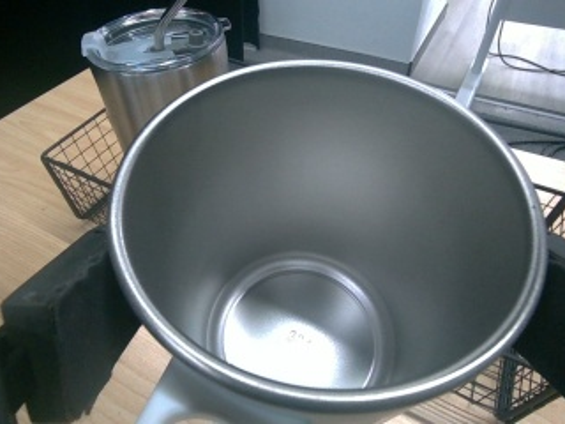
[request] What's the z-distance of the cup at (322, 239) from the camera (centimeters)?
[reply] ~12.7 cm
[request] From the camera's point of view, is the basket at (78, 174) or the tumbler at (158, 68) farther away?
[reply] The basket
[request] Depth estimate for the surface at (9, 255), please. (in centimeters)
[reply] ~33.5 cm
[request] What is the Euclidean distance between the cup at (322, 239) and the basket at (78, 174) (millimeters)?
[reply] ~227 mm
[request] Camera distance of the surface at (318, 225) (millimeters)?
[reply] ~124 mm
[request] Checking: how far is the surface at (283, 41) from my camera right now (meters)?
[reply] ~1.880 m
